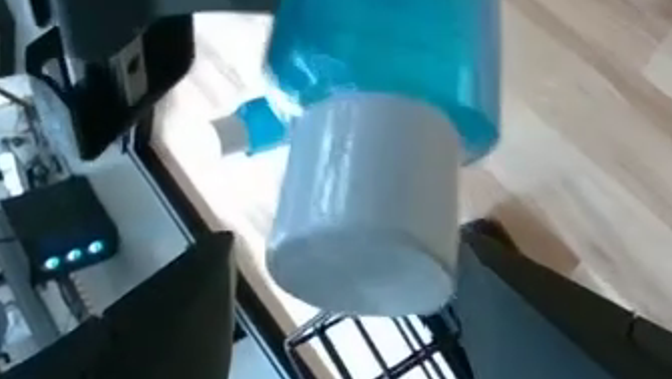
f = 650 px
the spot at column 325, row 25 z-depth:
82 mm.
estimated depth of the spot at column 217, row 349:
75 mm.
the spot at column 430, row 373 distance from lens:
417 mm.
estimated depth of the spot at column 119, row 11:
136 mm.
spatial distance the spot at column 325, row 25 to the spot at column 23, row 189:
3919 mm.
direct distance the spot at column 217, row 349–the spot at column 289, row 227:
17 mm.
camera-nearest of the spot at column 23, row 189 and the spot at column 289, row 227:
The spot at column 289, row 227.
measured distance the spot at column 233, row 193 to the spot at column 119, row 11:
415 mm.
